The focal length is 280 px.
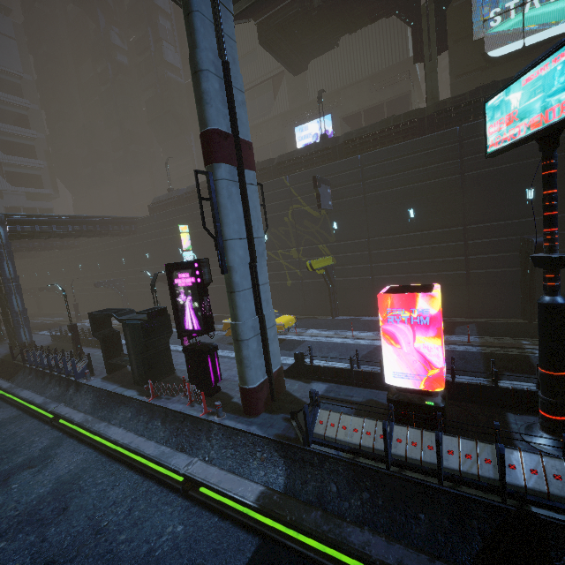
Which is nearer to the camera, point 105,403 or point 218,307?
point 105,403

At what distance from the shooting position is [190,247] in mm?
30000

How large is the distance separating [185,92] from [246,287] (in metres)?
50.4

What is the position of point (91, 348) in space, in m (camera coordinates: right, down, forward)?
(-15.75, 5.42, 23.28)

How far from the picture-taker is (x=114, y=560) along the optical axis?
709 cm

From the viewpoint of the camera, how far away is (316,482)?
26.4 ft

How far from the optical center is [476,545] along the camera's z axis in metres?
6.01

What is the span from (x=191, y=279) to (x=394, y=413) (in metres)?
9.06

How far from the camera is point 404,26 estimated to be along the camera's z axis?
30.0 meters

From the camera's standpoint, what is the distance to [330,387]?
1192cm

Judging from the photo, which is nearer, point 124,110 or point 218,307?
point 218,307

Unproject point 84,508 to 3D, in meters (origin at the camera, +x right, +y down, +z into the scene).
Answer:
(-6.14, 7.02, 8.76)

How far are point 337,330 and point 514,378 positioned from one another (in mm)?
10008

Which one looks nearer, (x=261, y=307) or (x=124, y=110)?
(x=261, y=307)

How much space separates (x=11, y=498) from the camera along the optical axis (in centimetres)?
959

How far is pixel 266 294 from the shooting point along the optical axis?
1129 cm

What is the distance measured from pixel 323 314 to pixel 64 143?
73384 millimetres

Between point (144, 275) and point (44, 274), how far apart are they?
3100 centimetres

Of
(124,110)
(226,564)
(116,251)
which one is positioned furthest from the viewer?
(124,110)

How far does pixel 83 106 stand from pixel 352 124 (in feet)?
202

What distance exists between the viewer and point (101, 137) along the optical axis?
5803 cm

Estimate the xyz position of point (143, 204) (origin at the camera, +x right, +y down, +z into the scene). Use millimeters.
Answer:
(-27424, -15410, 55719)

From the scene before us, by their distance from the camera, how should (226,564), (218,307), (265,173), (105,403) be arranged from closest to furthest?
1. (226,564)
2. (105,403)
3. (265,173)
4. (218,307)
